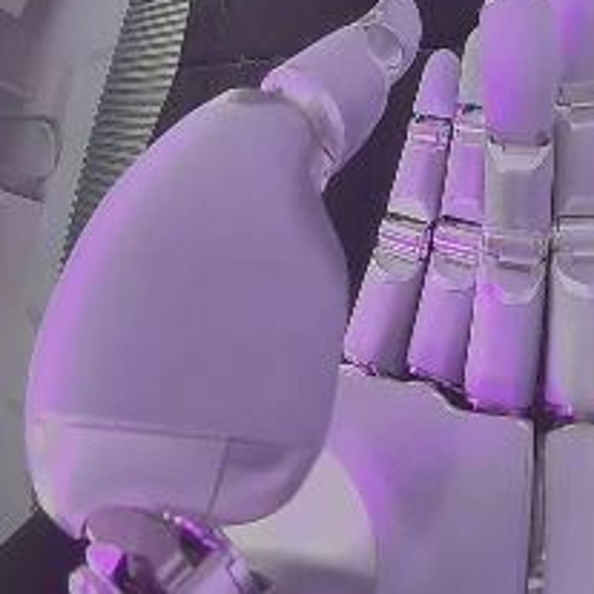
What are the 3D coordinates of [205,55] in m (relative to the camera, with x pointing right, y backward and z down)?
(-0.286, -1.050, -0.560)

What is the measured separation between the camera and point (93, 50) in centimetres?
143.2

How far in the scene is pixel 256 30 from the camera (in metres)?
0.94

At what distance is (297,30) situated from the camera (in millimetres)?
864

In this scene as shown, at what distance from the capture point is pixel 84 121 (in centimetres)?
138.0

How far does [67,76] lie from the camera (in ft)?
4.87

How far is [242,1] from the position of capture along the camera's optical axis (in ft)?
3.23

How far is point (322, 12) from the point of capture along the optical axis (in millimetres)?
821

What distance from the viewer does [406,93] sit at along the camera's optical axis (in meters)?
0.69

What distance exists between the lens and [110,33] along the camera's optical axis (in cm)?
137.9

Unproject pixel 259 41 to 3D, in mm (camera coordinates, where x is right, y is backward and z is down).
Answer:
(-107, -930, -531)
